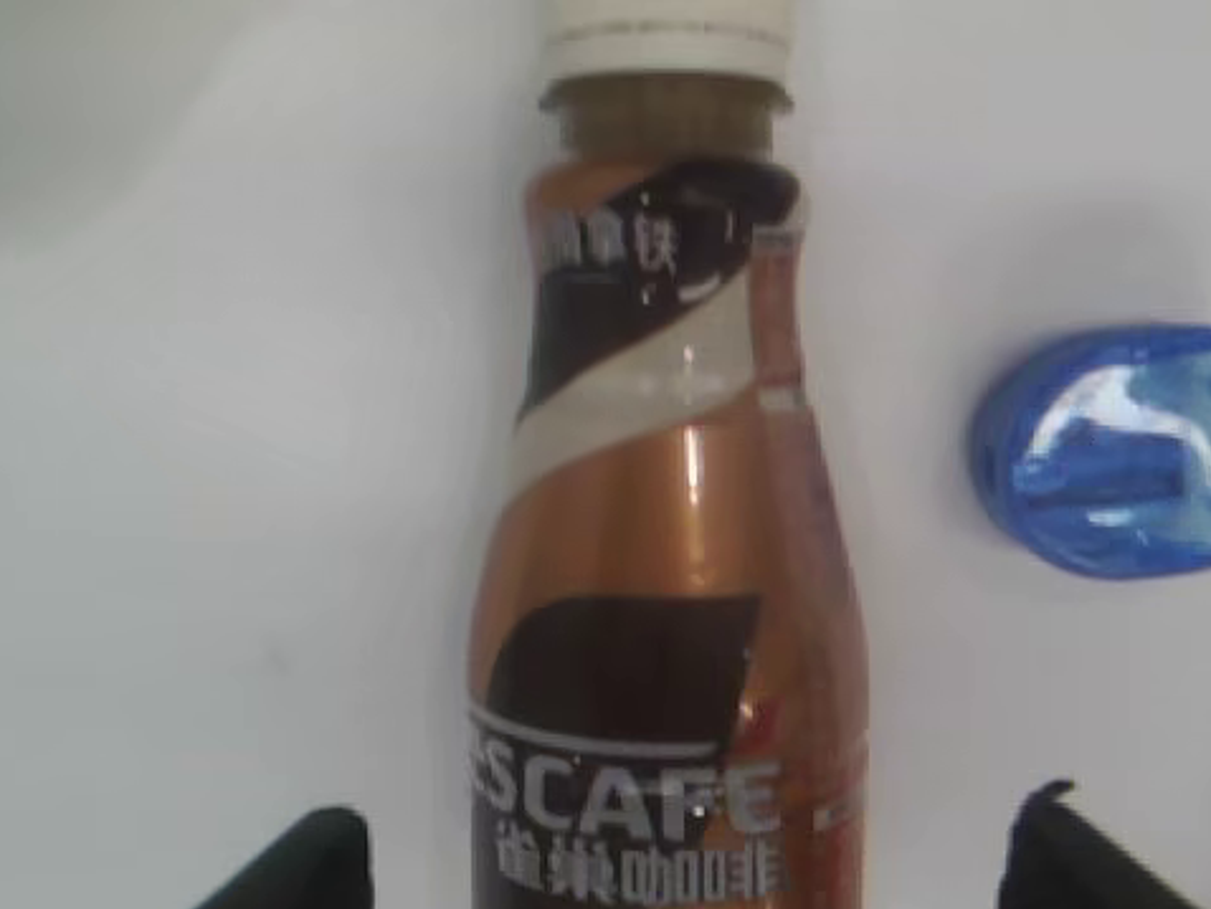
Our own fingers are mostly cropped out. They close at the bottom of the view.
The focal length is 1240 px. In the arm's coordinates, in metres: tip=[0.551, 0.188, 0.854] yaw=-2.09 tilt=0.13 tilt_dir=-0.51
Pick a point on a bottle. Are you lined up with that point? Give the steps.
Bottle: at (667, 669)
Where the gripper would land: (685, 758)
Gap right in the picture ≈ -0.003 m
Gap up in the picture ≈ 0.011 m
Picture right, in the arm's axes = (cos(yaw), sin(yaw)) = (cos(-2.09), sin(-2.09)) = (-0.496, -0.868)
Picture up, in the arm's axes = (-sin(yaw), cos(yaw)) = (0.868, -0.496)
Move = gap right × picture right + gap up × picture up = -0.003 × (-0.496, -0.868) + 0.011 × (0.868, -0.496) = (0.011, -0.003) m
Goal = tip + move = (0.551, 0.188) + (0.011, -0.003) = (0.562, 0.185) m
Length of the move = √(0.011² + (-0.003)²) = 0.011 m
Lined up (within 0.02 m)? 0.011 < 0.02, so yes
